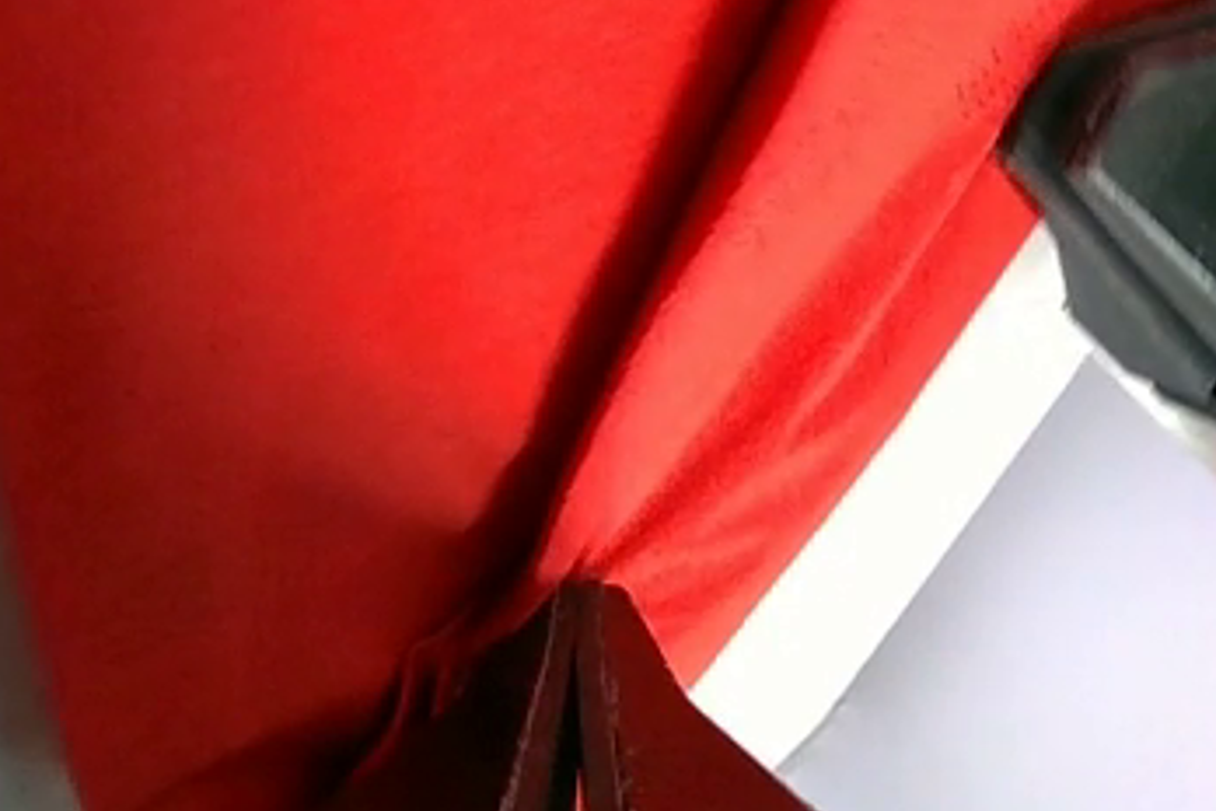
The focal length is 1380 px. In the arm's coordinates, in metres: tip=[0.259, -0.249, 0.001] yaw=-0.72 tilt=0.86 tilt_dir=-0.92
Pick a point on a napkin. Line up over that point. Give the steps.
Napkin: at (337, 120)
Where the gripper would land: (567, 610)
Error right in the picture ≈ -0.014 m
Error up in the picture ≈ 0.082 m
Picture right, in the arm's axes = (cos(yaw), sin(yaw)) = (cos(-0.72), sin(-0.72)) = (0.752, -0.659)
Picture up, in the arm's axes = (-sin(yaw), cos(yaw)) = (0.659, 0.752)
Move = error right · picture right + error up · picture up = -0.014 · (0.752, -0.659) + 0.082 · (0.659, 0.752) = (0.044, 0.071) m
Goal = tip + move = (0.259, -0.249) + (0.044, 0.071) = (0.303, -0.178) m
Distance to move = √(0.044² + 0.071²) = 0.084 m
Lined up before moving (within 0.02 m)? 0.084 ≥ 0.02, so no
